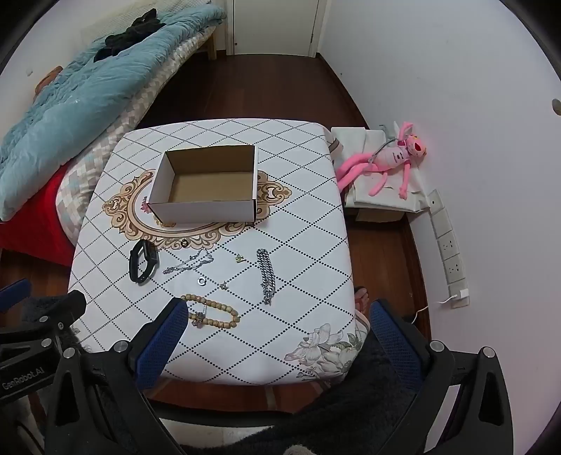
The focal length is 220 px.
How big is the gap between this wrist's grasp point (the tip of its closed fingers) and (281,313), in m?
0.196

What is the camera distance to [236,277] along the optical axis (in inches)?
12.84

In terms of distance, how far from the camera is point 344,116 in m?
1.219

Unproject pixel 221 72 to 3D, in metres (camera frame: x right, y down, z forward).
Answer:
(-0.481, -1.381, 1.370)

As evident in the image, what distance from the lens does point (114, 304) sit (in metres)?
0.282

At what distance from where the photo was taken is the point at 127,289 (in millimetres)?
297

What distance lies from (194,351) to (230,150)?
0.336 metres

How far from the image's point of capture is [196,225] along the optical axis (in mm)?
354

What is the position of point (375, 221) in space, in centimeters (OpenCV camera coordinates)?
(38.4, -6.5, 80.2)

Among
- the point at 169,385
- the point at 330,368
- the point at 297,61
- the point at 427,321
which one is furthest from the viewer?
the point at 297,61

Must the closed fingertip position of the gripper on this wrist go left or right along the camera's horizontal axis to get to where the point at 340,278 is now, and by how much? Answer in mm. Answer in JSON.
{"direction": "right", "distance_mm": 100}

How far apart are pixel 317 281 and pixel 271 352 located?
131mm

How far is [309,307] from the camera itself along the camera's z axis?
31.7cm

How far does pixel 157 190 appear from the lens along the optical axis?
1.042 ft

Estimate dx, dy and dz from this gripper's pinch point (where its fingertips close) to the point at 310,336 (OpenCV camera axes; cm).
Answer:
(4.6, 11.2, 17.0)

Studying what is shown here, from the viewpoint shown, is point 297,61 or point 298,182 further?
point 297,61

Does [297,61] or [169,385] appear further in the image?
[297,61]

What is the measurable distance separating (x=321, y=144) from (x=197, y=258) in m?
0.359

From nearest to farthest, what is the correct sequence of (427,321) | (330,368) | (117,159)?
(330,368)
(117,159)
(427,321)

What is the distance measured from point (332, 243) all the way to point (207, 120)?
1.381 feet

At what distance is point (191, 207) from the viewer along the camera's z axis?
307 mm

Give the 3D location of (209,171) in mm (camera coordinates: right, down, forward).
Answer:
(-137, -131, 395)

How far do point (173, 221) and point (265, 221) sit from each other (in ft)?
0.536

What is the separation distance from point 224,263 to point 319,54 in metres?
2.334

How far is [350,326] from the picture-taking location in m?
0.307

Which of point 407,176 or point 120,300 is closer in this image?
point 120,300

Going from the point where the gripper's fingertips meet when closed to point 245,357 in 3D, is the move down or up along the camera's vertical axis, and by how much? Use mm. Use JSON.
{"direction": "down", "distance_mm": 139}
